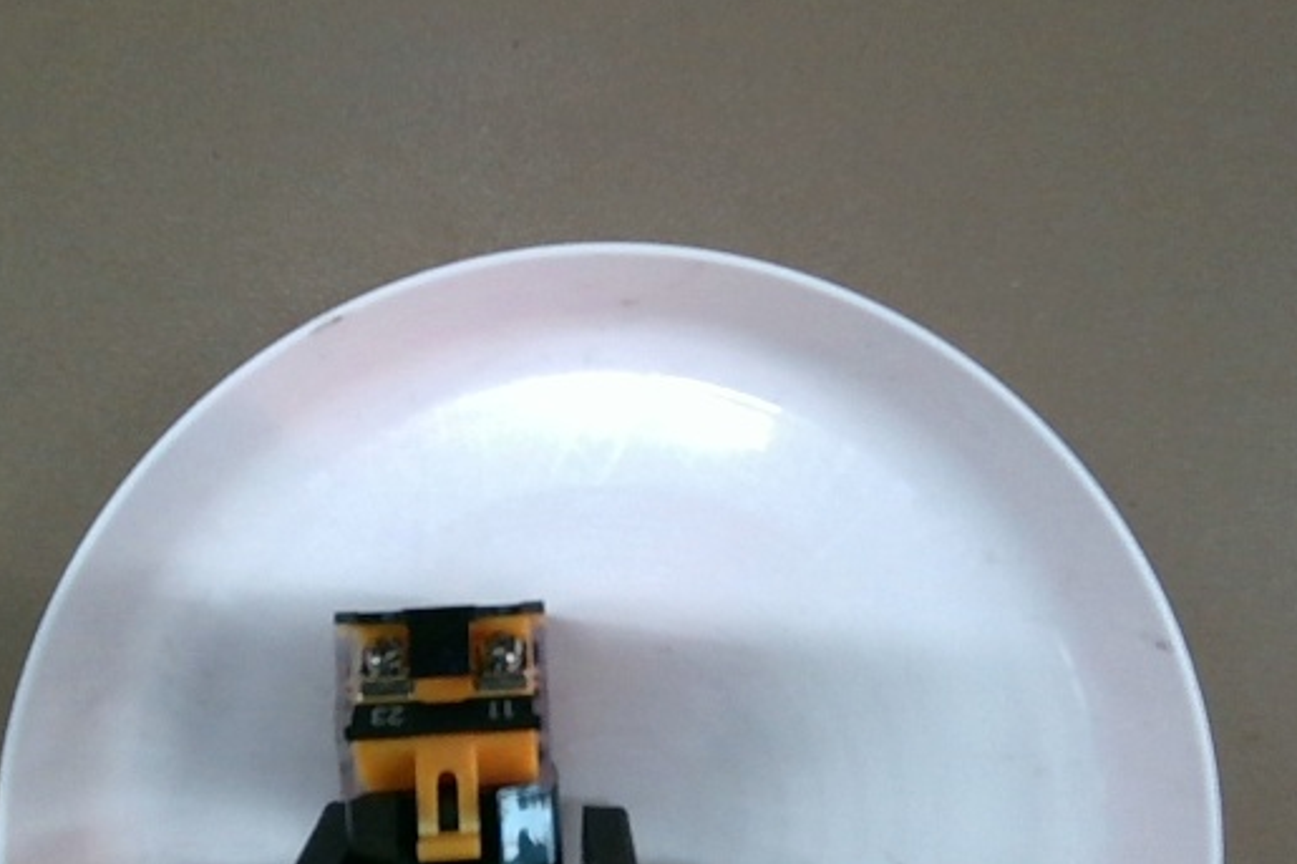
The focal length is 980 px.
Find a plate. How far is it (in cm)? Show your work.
Pixel: (872, 671)
Edge pixels: (76, 556), (1205, 726)
Span in pixels = √((1205 − 76)² + (726 − 556)²) = 1142 px
Real span ≈ 17.0 cm
Depth = focal length × real span / span in pixels = 980 × 17.0 / 1142 = 14.6 cm
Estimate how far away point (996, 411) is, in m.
0.145
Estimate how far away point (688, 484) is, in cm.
15.4
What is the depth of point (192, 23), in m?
0.166
